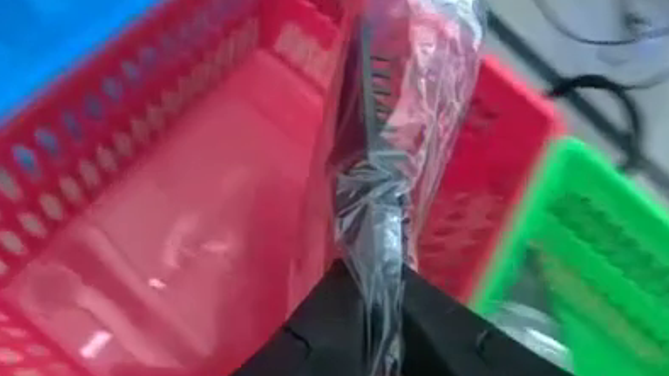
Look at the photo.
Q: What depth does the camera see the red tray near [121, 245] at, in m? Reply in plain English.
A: 0.155 m, roughly.
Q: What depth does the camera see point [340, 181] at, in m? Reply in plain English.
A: 0.105 m, roughly.
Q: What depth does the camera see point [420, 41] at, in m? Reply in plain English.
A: 0.111 m, roughly.
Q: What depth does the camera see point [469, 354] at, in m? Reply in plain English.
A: 0.068 m, roughly.
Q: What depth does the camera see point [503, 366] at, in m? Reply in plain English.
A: 0.066 m, roughly.
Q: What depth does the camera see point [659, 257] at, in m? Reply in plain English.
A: 0.170 m, roughly.
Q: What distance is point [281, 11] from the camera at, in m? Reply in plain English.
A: It's roughly 0.177 m from the lens.
